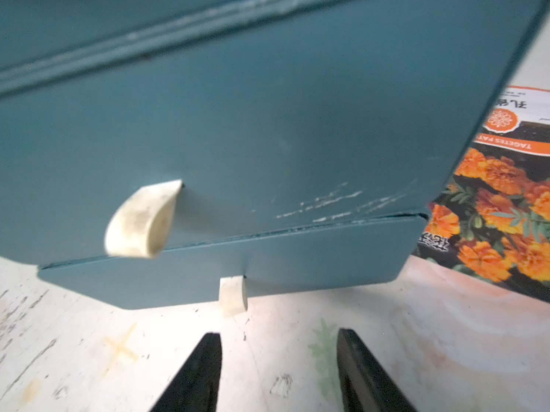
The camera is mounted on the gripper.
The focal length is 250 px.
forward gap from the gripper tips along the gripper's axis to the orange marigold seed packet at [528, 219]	7.5 centimetres.
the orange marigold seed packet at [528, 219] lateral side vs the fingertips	Right.
